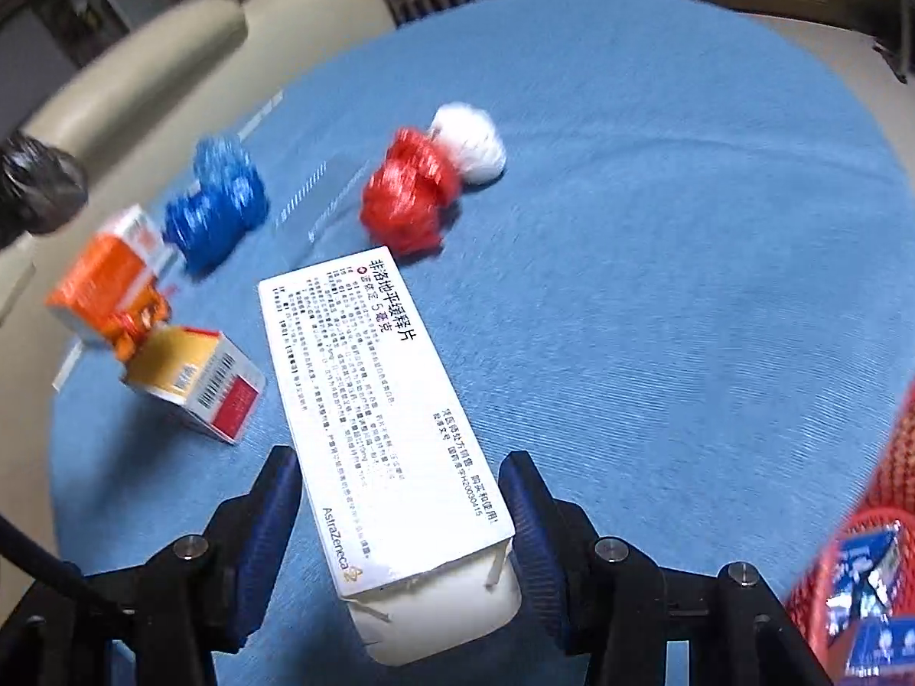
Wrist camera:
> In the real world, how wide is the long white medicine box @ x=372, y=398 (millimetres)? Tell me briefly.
roughly 42 mm
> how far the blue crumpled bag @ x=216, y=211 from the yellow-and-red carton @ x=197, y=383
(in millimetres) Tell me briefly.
Approximately 201 mm.
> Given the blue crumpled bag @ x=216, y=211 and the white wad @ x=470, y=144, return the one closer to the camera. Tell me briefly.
The white wad.
